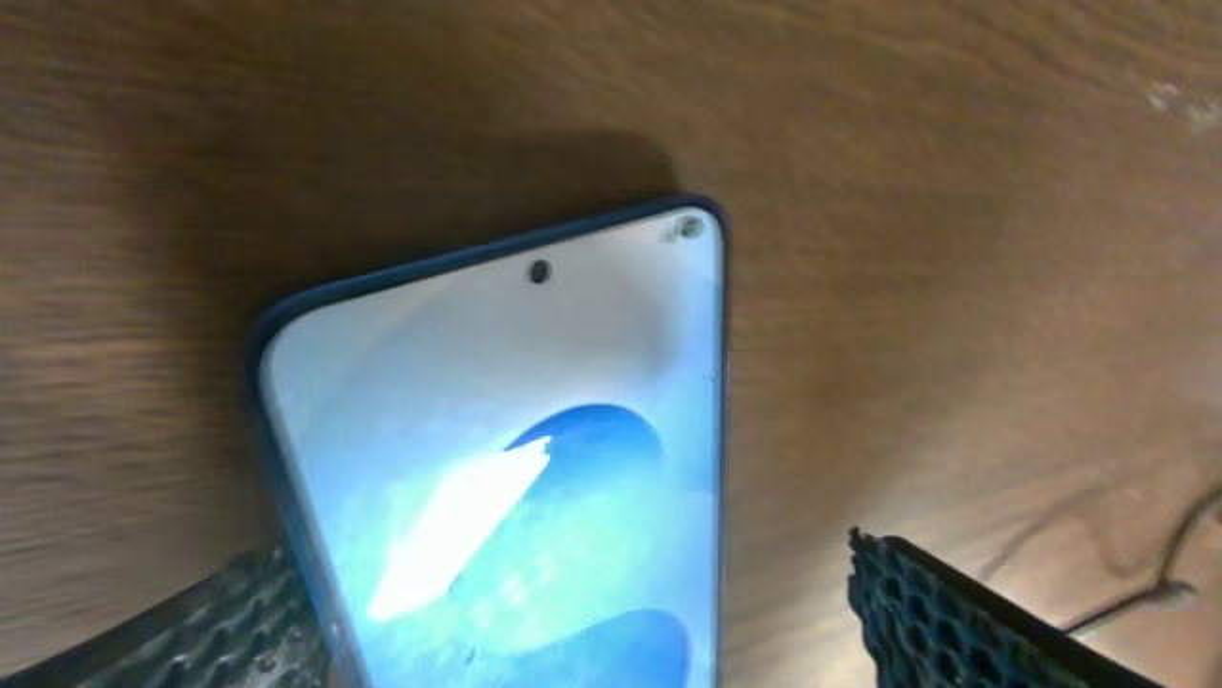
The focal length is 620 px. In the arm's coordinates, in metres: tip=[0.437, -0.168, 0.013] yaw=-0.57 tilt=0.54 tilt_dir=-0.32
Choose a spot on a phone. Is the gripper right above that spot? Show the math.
Phone: pixel (485, 381)
Where the gripper would land: (581, 536)
Error right in the picture ≈ -0.014 m
Error up in the picture ≈ 0.030 m
Picture right, in the arm's axes = (cos(yaw), sin(yaw)) = (cos(-0.57), sin(-0.57)) = (0.842, -0.540)
Picture up, in the arm's axes = (-sin(yaw), cos(yaw)) = (0.540, 0.842)
Move = error right · picture right + error up · picture up = -0.014 · (0.842, -0.540) + 0.030 · (0.540, 0.842) = (0.004, 0.033) m
Target = tip + move = (0.437, -0.168) + (0.004, 0.033) = (0.441, -0.135) m
Distance to move = √(0.004² + 0.033²) = 0.033 m
Lined up (within 0.02 m)? 0.033 ≥ 0.02, so no
